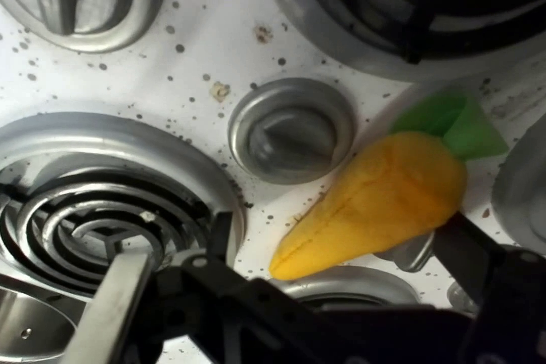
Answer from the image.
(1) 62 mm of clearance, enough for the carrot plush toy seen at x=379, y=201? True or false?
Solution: True
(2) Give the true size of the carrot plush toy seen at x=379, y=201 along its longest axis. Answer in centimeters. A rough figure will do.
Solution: I'd guess 11 cm.
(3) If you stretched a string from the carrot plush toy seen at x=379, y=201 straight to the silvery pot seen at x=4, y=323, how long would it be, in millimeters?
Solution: roughly 343 mm
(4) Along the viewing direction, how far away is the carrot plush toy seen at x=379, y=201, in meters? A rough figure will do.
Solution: 0.14 m or so.
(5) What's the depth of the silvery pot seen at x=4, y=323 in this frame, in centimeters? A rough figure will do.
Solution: Approximately 32 cm.
